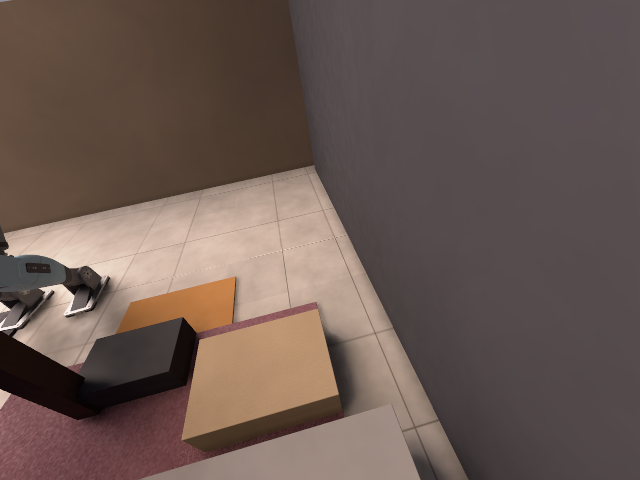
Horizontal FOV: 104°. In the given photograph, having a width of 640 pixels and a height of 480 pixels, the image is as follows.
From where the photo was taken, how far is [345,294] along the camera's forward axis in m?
1.056

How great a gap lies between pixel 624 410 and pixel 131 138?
2.365m

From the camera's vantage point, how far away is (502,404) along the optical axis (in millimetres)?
400

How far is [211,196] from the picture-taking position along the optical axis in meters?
1.946

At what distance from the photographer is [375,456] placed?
0.453m

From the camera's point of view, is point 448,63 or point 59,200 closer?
point 448,63

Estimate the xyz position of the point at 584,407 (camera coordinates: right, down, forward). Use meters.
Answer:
(0.283, 0.179, 0.266)

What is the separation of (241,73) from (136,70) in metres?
0.623

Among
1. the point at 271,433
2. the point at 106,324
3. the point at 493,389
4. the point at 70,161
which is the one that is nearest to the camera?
the point at 493,389

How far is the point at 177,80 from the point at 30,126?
979 mm

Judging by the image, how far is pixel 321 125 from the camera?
133.7 cm

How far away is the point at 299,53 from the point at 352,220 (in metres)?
1.099

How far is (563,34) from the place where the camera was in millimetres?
207

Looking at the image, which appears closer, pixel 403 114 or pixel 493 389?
pixel 493 389

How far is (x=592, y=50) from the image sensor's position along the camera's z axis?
19.2cm

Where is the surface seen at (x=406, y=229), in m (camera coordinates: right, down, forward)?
(0.208, -0.025, 0.599)

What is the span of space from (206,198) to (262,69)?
0.992 meters

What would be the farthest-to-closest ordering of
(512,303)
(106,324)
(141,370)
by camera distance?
(106,324) → (141,370) → (512,303)

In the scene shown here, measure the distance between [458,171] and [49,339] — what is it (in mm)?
1653

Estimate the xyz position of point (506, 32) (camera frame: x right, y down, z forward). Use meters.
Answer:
(0.189, -0.211, 0.253)

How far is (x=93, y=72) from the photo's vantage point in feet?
4.910

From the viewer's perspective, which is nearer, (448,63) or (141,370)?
(448,63)

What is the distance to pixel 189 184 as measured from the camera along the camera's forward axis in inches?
79.38
